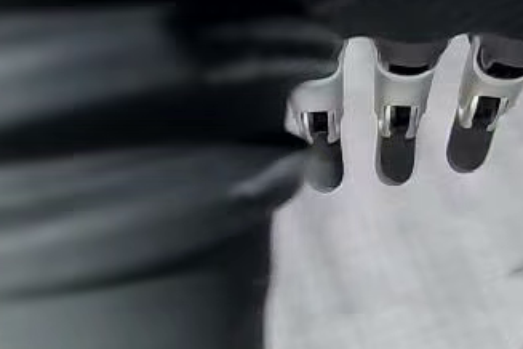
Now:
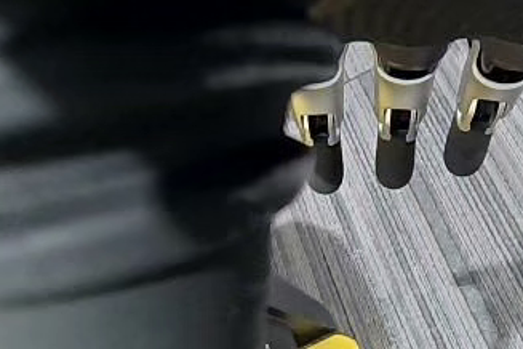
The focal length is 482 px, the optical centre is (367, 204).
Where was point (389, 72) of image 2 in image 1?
on the gripper
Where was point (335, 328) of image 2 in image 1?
hidden
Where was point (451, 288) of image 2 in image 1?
hidden
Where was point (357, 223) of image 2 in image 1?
hidden
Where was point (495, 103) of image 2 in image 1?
on the gripper
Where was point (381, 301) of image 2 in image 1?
hidden
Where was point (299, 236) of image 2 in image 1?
hidden
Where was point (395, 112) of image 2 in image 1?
on the gripper
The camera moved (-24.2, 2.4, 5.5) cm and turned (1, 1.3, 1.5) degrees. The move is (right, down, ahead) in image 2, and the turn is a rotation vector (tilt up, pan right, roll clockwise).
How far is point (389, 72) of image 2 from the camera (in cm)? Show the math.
Match in image 1: it moves with the camera, so can't triangulate
Depth ~ 13.2 cm
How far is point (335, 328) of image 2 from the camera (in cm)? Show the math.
Match in image 1: hidden, so can't triangulate
Depth ~ 58.2 cm
